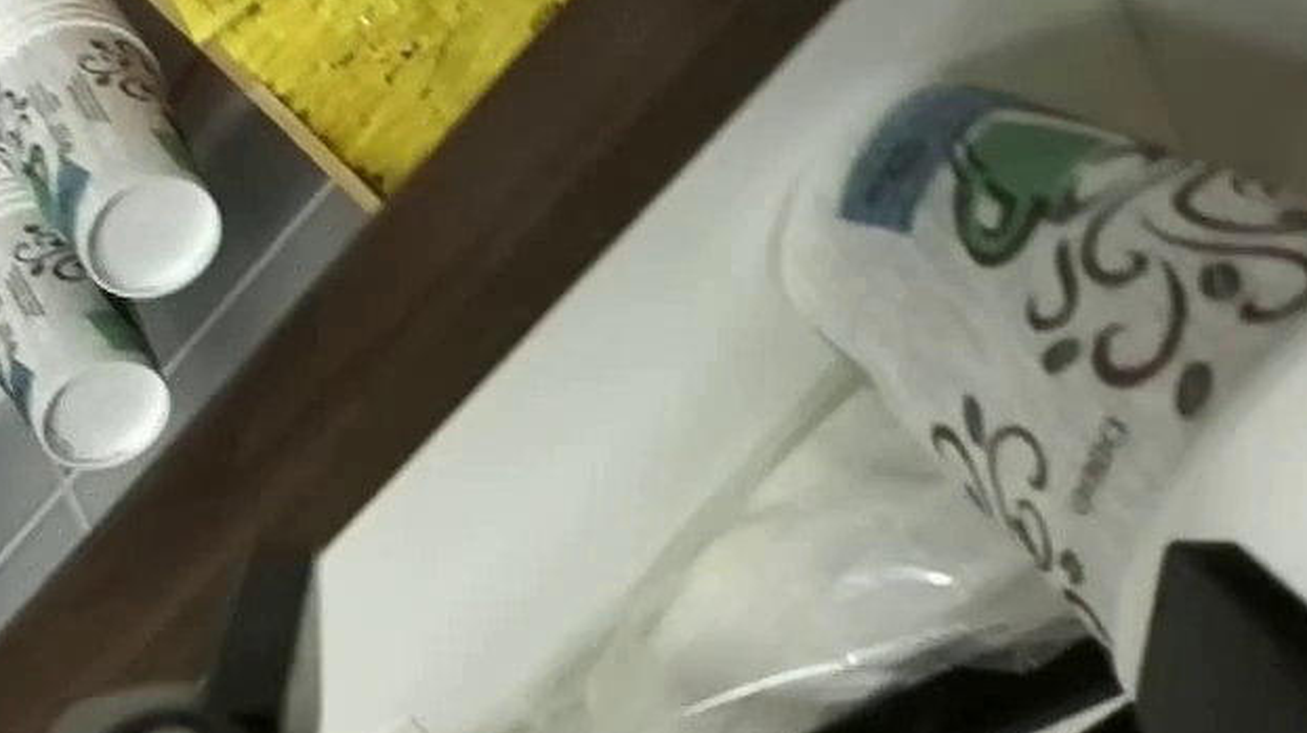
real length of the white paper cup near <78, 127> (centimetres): 13.0
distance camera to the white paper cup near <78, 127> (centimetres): 64.0
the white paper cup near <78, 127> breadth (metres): 0.065
